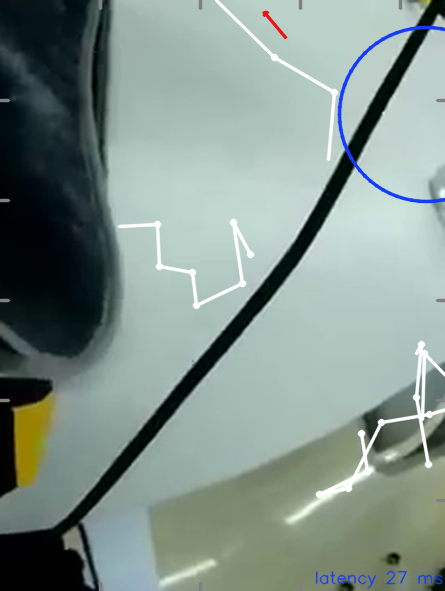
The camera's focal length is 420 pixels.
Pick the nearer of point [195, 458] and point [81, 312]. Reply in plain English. Point [81, 312] is closer to the camera.
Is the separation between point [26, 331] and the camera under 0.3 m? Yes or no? Yes
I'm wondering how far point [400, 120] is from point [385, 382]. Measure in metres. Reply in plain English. Around 0.309 m.
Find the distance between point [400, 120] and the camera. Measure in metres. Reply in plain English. Point [400, 120] sits about 0.434 m away.
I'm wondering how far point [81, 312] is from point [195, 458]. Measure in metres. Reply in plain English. 0.113 m
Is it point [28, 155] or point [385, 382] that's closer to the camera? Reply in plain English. Point [28, 155] is nearer the lens.
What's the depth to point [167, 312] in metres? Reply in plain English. 0.218 m, roughly.
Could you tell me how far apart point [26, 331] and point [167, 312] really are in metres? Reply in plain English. ~0.086 m
